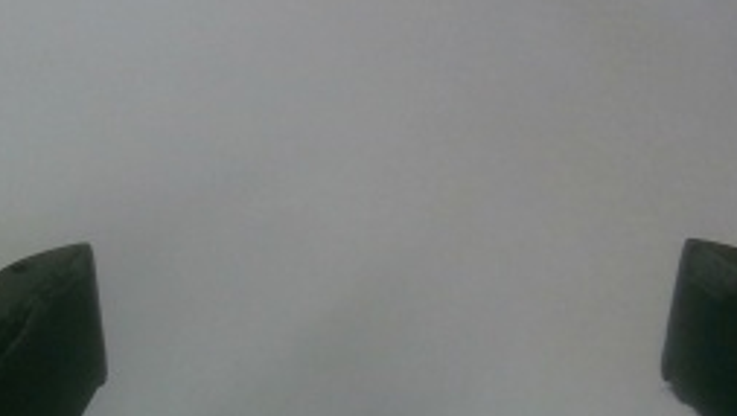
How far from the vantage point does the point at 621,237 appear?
0.241 m

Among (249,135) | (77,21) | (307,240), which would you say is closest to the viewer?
(307,240)

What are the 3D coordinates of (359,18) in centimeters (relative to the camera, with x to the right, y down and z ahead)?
(-0.5, -9.3, 31.5)

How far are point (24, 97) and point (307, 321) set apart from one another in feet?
0.506

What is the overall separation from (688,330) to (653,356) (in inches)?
5.23

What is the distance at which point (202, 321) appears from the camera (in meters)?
0.192

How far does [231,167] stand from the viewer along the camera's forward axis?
0.777 feet

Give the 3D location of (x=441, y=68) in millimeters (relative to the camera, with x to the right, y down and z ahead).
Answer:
(33, -64, 296)

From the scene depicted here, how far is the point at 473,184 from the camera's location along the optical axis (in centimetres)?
24.8

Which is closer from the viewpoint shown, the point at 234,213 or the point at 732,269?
the point at 732,269

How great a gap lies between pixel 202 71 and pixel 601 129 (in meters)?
0.175

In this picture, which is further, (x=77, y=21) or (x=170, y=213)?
(x=77, y=21)

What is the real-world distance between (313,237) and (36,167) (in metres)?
0.106

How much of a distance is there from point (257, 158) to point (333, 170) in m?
0.030

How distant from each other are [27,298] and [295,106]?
0.653 ft

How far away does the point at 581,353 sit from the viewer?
0.669 feet

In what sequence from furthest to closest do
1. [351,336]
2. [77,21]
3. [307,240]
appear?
[77,21], [307,240], [351,336]

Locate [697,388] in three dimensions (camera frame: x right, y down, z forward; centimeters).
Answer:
(4.4, 2.4, 8.7)

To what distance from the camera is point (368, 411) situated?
18.0cm

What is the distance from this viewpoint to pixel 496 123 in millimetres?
275

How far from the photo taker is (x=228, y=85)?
269 mm

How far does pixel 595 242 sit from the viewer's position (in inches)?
9.31

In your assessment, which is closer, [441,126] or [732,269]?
[732,269]
